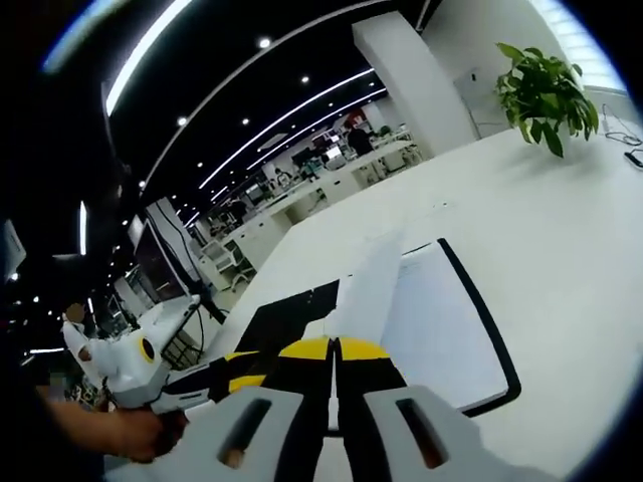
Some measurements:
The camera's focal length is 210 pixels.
What's the camera depth reading for pixel (460, 129), in metres?
2.07 metres
I want to know how far the page at (367, 286) is from the camera. Measure in metres.
0.37 metres
How far are the page at (367, 286) and pixel (169, 195) from each other, in metres?
5.88 metres
how far pixel (477, 336) from pixel (460, 129)
Measure in metres.
2.94 metres
What's the depth to pixel (256, 307), in metres?
0.55 metres
Pick the nearer of pixel (169, 195) and pixel (454, 285).
Pixel (454, 285)
If I'm looking through this camera, how far away is pixel (158, 214), in metres?
3.58 metres
